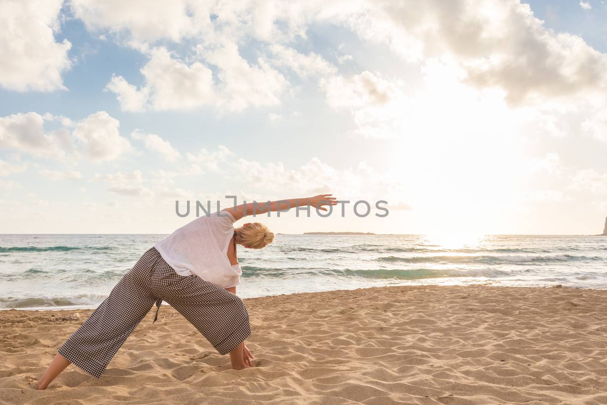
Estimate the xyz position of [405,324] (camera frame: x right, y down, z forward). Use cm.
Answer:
(154, 187, 633)

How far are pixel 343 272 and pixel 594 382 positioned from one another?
14614mm

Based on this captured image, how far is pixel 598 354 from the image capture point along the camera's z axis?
15.4 ft

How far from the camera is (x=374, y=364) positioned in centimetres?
421

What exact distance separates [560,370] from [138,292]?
4029 millimetres

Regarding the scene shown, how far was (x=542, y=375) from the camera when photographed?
396cm

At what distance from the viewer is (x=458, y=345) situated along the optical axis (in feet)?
16.6

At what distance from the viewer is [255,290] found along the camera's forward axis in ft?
43.6

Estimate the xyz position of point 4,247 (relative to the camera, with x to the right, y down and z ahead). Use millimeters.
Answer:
(-21997, 3377, 28988)

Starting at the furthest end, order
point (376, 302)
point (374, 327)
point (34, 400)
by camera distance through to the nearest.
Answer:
point (376, 302) > point (374, 327) > point (34, 400)

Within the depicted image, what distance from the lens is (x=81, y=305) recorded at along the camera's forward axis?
9.71 m

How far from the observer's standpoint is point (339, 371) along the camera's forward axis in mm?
3933

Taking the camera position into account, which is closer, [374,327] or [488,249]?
[374,327]

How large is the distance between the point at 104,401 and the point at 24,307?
8.04 metres

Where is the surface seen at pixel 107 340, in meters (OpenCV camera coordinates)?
(-1.66, 1.17, 3.36)

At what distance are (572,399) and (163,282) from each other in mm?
3369

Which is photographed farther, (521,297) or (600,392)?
(521,297)

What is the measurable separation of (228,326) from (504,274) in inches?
665

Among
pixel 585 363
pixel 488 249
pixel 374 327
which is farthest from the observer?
pixel 488 249

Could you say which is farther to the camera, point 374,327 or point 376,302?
point 376,302

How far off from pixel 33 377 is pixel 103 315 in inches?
39.0

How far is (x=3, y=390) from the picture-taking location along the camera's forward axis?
3.15 metres

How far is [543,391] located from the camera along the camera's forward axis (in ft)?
11.6
